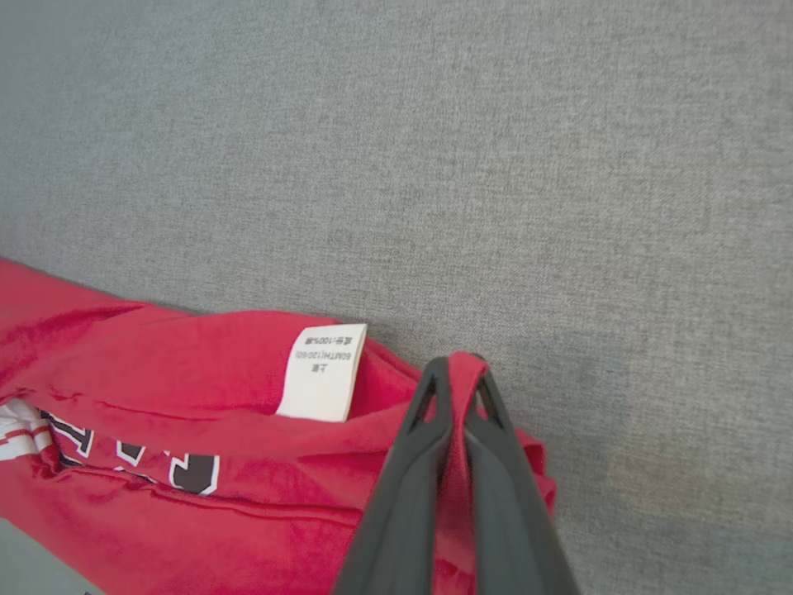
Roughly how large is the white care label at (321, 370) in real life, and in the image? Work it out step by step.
True size ≈ 2.9 cm
Edge pixels: (311, 419), (332, 325)
Size in the image = √((332 - 311)² + (419 - 325)²) = 96 px
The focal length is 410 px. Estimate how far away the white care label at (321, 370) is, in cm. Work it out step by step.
Distance from the camera = focal length × true size / size in the image = 410 × 2.9 / 96 = 12.4 cm
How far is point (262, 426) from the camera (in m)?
0.136
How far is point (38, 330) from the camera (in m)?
0.184
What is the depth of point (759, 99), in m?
0.124
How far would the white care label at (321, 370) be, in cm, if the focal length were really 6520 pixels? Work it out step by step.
Distance from the camera = focal length × true size / size in the image = 6520 × 2.9 / 96 = 197.0 cm
